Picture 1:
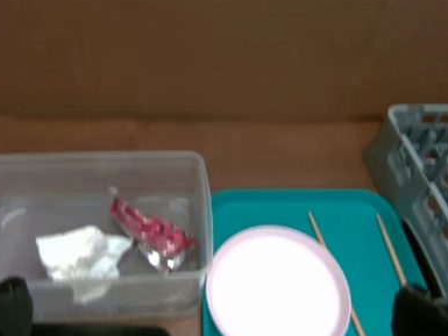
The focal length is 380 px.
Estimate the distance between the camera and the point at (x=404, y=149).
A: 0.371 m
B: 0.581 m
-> B
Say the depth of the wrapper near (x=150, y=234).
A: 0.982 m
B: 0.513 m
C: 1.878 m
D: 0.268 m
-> B
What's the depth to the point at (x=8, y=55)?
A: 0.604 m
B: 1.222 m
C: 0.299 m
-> A
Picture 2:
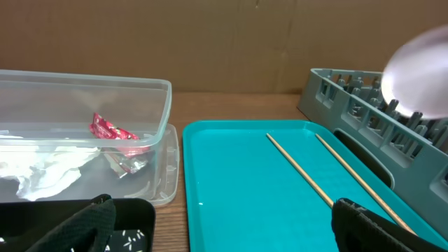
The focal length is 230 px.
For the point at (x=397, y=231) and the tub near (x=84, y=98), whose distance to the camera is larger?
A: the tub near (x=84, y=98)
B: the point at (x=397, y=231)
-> A
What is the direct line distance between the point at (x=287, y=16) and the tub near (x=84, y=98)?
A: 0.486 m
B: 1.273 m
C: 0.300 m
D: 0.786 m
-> A
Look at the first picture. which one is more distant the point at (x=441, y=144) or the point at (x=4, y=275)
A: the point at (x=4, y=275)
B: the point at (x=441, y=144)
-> B
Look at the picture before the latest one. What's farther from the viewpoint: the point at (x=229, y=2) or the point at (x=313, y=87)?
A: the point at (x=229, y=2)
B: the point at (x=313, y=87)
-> B
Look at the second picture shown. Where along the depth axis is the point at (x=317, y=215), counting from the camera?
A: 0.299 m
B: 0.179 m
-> A
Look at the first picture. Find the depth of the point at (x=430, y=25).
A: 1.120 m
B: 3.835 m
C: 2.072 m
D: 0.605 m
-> D
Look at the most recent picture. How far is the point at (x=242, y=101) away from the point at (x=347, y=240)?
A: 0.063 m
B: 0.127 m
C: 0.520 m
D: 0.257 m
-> C
